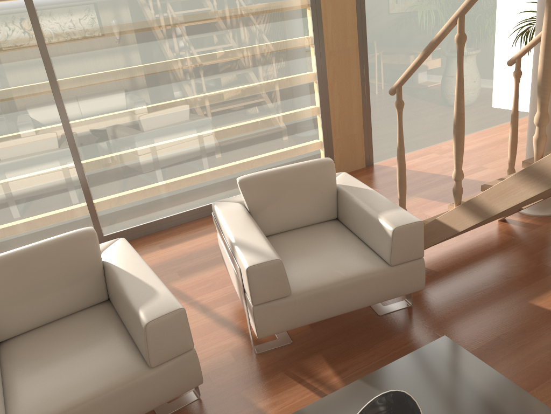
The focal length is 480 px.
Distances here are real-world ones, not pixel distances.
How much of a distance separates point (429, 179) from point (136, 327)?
314 cm

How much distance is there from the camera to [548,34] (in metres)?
1.74

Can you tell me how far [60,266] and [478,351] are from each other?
1.98 meters

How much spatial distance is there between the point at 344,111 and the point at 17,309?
3256mm

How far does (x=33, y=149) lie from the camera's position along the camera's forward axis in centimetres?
341

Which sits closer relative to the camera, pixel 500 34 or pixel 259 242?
pixel 259 242

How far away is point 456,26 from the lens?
189 inches

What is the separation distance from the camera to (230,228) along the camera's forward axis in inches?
96.6

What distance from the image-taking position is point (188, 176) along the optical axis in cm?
397

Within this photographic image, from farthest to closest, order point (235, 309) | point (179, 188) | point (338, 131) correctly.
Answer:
1. point (338, 131)
2. point (179, 188)
3. point (235, 309)

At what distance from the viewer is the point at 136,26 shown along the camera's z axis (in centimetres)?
345

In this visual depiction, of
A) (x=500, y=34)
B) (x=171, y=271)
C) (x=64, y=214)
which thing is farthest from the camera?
(x=500, y=34)

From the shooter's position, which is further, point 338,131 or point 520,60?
point 338,131

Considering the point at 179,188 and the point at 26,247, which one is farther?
the point at 179,188

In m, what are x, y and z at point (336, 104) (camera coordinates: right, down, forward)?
(0.56, -0.94, 4.41)

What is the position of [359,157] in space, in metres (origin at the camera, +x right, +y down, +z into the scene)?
(0.83, -0.49, 4.71)

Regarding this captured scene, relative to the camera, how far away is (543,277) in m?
2.69

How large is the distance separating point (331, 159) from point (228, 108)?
1.46 m

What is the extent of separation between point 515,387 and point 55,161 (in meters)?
3.21

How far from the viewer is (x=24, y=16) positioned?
10.3ft

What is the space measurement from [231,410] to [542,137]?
1.72 meters

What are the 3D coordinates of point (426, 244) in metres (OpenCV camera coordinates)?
(0.85, 0.21, 2.69)

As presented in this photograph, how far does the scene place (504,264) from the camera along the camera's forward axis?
2.86 m
